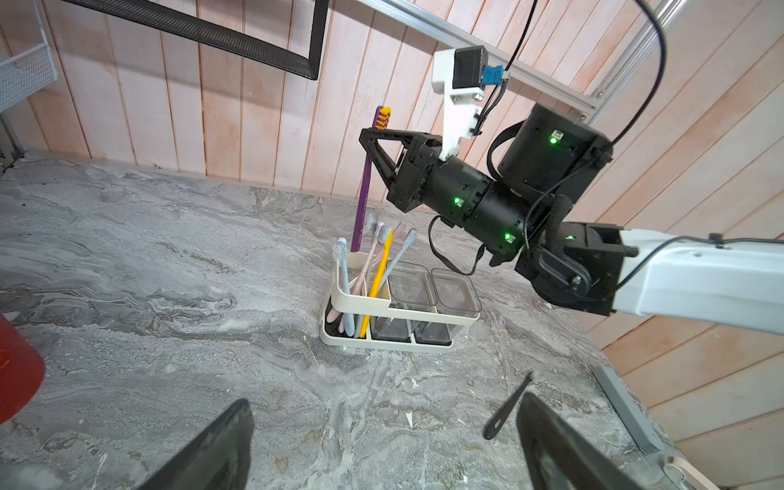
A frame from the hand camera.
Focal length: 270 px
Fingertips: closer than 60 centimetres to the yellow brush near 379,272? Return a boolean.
true
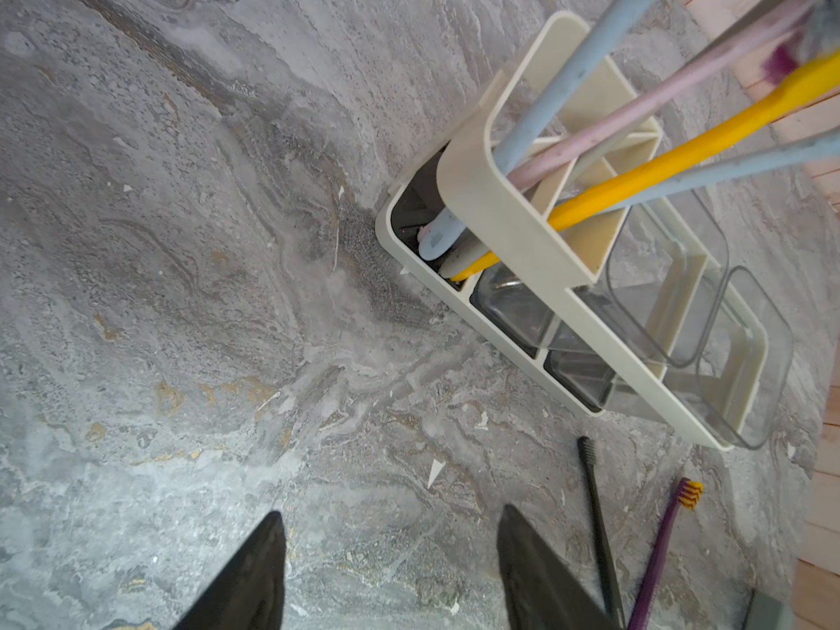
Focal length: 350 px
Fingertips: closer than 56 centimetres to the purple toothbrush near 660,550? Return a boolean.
true
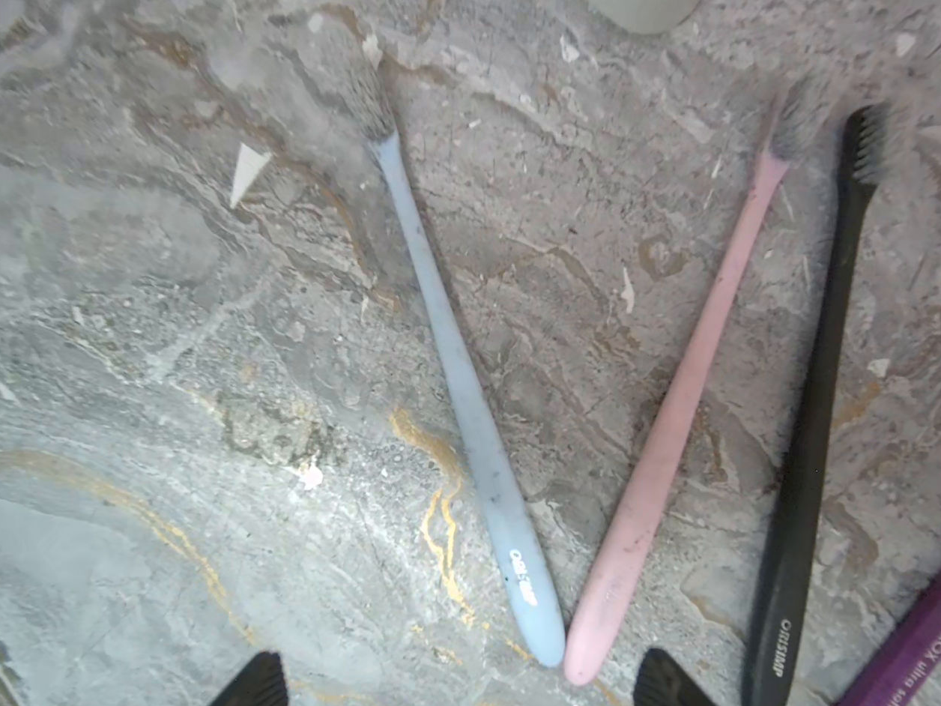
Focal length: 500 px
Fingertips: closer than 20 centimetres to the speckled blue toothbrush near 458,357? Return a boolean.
true
